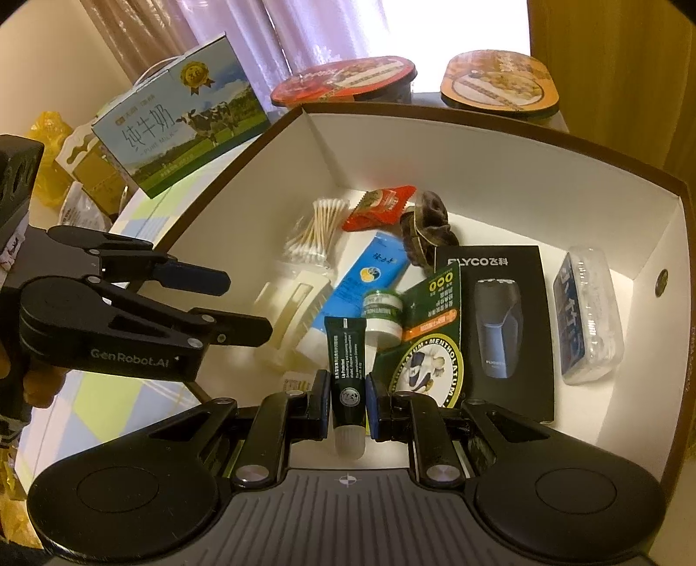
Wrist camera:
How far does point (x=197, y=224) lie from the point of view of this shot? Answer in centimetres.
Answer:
~24.1 centimetres.
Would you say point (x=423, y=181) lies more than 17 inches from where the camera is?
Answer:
No.
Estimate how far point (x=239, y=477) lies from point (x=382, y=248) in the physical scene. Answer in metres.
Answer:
~0.261 metres.
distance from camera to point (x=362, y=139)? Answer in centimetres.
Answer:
~27.5 centimetres.
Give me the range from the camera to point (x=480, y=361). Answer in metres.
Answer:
~0.180 metres.
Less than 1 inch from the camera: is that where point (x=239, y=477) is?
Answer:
No.
